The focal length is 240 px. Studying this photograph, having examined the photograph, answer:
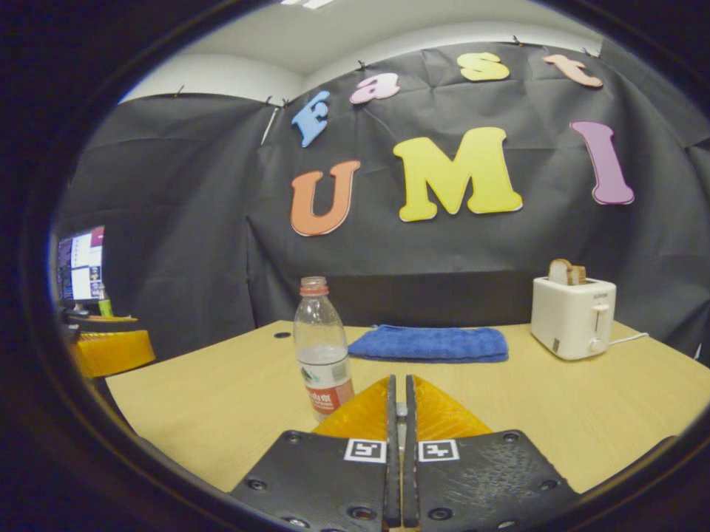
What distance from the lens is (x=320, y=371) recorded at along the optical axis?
227 millimetres

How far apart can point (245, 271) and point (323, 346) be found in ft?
3.060

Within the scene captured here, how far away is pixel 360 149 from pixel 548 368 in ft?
3.025

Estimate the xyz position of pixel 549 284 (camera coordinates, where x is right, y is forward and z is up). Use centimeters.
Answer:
(40.2, 37.0, -4.4)

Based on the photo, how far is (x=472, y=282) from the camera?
56.6 centimetres

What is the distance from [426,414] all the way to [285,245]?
0.870 m

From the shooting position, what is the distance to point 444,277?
60.1 centimetres

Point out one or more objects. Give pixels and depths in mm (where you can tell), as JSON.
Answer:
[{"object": "bottle", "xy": [322, 355], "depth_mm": 230}, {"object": "monitor", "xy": [80, 262]}]

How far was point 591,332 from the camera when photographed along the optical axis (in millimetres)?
248

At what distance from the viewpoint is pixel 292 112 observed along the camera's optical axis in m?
1.033

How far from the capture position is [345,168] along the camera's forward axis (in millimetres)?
797

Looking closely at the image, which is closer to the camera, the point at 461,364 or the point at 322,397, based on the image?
the point at 322,397

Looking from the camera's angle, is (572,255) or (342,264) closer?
(572,255)

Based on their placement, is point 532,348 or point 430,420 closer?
point 430,420

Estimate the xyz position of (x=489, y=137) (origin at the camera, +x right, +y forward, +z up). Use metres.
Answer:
(0.361, 0.508, 0.435)

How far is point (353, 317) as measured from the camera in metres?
0.755

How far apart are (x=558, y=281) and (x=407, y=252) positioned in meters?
0.411

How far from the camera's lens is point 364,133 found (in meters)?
0.769
